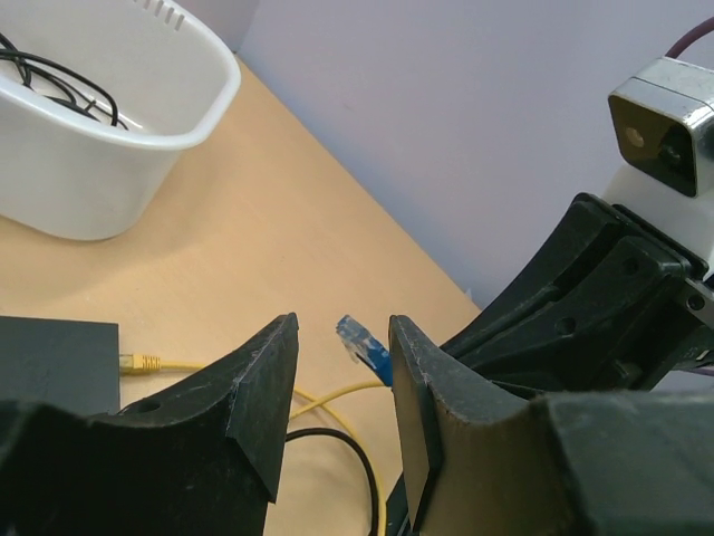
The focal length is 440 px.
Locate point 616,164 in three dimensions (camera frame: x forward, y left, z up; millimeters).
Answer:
(643, -381, 163)

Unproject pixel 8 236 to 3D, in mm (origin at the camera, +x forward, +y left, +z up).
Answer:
(353, 288, 31)

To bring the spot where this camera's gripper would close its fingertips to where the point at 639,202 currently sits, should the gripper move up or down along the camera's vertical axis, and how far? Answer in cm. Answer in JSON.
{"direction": "up", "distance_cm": 4.7}

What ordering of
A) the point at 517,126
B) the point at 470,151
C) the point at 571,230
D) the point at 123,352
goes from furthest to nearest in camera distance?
the point at 470,151 → the point at 517,126 → the point at 123,352 → the point at 571,230

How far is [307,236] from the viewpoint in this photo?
60.6 centimetres

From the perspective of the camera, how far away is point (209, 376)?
91 mm

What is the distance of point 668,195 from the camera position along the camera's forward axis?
17.5cm

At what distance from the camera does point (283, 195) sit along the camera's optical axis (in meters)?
0.633

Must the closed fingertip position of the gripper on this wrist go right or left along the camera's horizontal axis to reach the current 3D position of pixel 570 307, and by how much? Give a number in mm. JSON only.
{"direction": "right", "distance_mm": 93}

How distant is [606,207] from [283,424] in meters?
0.161

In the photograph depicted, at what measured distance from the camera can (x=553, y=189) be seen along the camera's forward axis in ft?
2.272

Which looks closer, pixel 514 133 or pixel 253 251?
pixel 253 251

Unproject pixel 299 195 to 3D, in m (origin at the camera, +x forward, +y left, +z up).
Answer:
(0.658, 0.091, 0.118)

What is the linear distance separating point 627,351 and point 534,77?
598 millimetres

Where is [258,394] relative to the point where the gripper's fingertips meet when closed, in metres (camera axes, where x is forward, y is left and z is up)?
(-0.056, 0.016, -0.010)

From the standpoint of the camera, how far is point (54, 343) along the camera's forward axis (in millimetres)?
302

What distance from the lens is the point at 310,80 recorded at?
0.820 m

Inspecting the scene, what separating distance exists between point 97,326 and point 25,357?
0.165ft

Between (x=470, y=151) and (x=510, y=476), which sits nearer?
(x=510, y=476)

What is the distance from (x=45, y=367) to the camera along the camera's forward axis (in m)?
0.289

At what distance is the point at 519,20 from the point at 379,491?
0.661 metres

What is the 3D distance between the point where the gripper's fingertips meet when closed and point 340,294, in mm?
421

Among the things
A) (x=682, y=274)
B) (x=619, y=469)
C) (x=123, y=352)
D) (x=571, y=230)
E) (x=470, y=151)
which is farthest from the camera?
(x=470, y=151)

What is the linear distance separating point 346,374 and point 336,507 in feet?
0.464

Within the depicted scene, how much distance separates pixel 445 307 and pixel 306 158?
13.56 inches

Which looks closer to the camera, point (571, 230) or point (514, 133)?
point (571, 230)

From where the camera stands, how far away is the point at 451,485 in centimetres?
6.2
